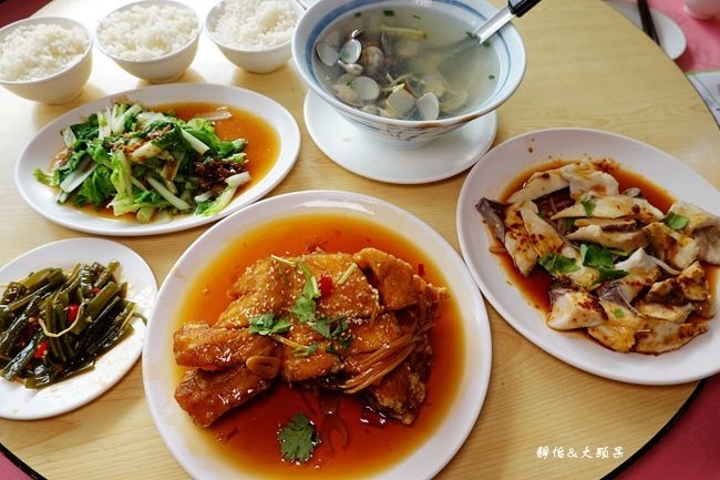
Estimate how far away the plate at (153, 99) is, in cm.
47.6
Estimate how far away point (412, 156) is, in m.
0.51
